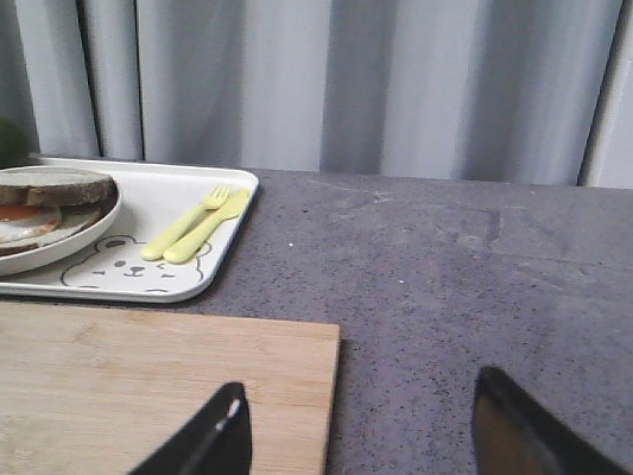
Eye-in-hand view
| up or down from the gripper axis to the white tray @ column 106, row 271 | Down |
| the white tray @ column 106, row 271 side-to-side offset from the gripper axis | Left by 0.217 metres |
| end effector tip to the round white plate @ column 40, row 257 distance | 0.448 metres |
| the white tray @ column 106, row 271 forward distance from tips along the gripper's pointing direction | 0.365 metres |
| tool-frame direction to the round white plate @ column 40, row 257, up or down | Down |
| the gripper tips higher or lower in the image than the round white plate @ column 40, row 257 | Lower |
